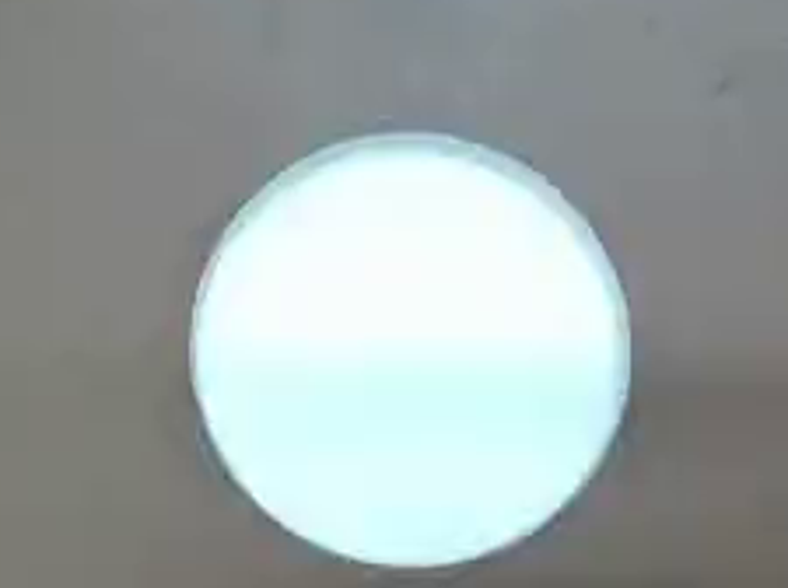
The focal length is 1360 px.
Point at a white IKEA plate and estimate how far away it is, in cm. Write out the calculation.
Location: (411, 348)
Edge pixels: (190, 351), (628, 351)
Size in the image = 628 − 190 = 438 px
Actual size ≈ 17.6 cm
Distance = focal length × actual size / size in the image = 1360 × 17.6 / 438 = 54.6 cm
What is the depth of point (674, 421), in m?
0.57
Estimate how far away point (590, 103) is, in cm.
54.1
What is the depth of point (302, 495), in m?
0.56
